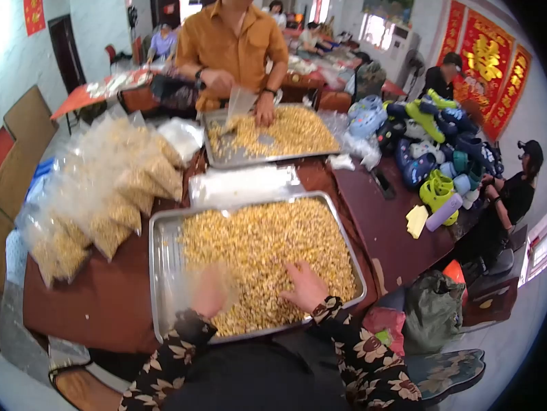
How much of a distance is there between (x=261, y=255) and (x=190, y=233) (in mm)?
228

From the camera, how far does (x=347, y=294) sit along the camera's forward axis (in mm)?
565

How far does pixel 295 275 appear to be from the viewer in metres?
0.444

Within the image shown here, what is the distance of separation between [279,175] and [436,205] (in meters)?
0.793

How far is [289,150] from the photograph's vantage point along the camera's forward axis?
859mm

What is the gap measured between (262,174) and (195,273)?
40.9 centimetres

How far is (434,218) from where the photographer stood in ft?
2.601

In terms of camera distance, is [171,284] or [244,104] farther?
[244,104]

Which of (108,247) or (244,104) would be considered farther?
(244,104)

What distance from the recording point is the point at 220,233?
1.817 ft

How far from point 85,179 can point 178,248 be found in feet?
1.331

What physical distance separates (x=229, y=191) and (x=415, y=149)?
3.406 ft

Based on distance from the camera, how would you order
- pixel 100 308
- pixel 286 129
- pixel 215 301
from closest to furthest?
pixel 215 301 → pixel 100 308 → pixel 286 129

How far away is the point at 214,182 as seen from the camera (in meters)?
0.688

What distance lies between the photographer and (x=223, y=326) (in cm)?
45.3

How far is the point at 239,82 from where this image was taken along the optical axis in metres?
0.802

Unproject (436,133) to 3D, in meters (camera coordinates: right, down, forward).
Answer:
(0.959, -0.385, 0.892)

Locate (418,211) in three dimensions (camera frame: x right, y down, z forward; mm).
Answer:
(687, 34, 824)

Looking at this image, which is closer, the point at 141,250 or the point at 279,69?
the point at 141,250

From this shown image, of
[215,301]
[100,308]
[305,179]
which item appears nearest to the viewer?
[215,301]

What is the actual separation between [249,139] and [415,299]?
4.248 feet

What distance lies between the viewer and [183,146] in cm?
81.6

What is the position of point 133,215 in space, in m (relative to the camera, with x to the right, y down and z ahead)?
(-0.437, 0.035, 0.557)
